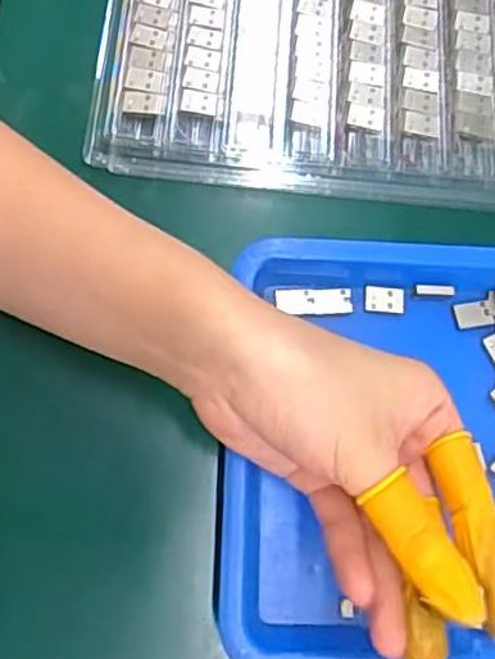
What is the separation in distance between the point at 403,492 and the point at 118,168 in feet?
0.661

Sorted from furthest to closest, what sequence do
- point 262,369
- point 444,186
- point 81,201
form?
point 444,186, point 81,201, point 262,369

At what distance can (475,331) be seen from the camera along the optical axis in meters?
0.360

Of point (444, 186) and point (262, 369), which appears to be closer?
point (262, 369)

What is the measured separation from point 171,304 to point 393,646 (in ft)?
0.428

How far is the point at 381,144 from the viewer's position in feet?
1.235

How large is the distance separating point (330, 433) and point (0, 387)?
0.161 meters

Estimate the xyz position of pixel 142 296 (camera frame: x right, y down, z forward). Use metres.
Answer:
(-0.039, -0.013, 0.280)

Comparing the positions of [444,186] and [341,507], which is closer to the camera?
[341,507]

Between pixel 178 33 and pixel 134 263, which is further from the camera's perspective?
pixel 178 33

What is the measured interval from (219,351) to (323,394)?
0.039m

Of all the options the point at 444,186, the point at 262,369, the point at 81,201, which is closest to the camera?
the point at 262,369

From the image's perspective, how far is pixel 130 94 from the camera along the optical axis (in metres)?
0.360

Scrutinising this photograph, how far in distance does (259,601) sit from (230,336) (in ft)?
0.409

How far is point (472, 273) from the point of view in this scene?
35.0cm

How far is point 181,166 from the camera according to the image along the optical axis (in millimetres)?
364

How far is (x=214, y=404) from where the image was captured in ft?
0.932

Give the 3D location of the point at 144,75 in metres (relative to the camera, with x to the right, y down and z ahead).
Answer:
(-0.052, -0.127, 0.362)

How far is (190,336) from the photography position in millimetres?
276

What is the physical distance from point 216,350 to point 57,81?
0.191m

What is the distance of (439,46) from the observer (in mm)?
377

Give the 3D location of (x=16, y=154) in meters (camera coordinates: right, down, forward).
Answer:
(-0.098, -0.074, 0.310)

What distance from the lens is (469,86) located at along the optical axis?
373mm
